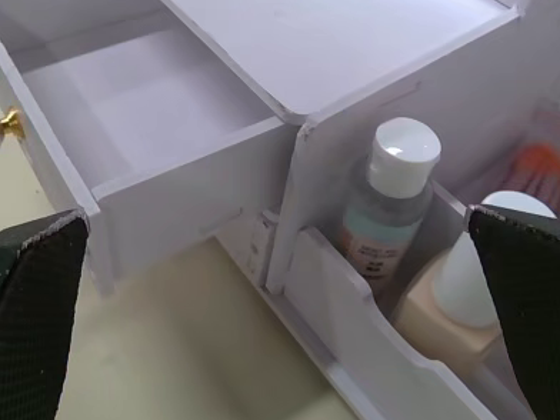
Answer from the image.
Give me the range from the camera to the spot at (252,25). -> From the lens, the spot at (252,25) is about 225 millimeters away.
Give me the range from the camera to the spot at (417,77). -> In this image, the depth of the spot at (417,77) is roughly 217 millimeters.
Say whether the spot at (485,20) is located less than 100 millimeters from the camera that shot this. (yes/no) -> No
